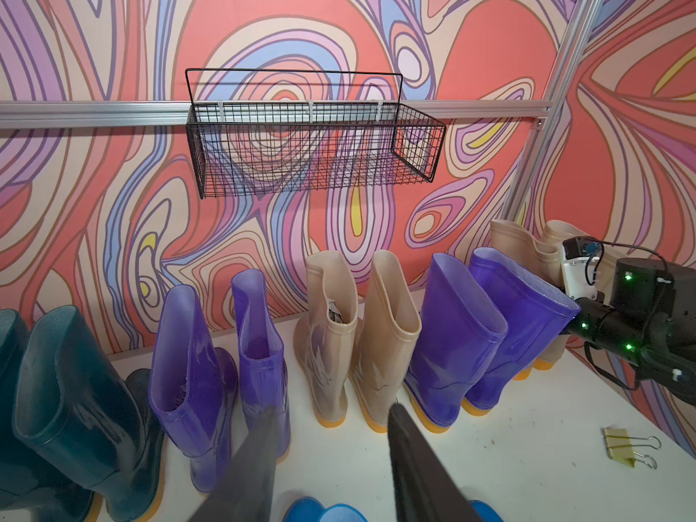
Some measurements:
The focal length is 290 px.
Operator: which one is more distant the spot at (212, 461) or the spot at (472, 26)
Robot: the spot at (472, 26)
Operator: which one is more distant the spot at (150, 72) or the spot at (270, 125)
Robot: the spot at (270, 125)
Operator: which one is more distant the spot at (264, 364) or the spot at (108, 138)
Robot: the spot at (108, 138)
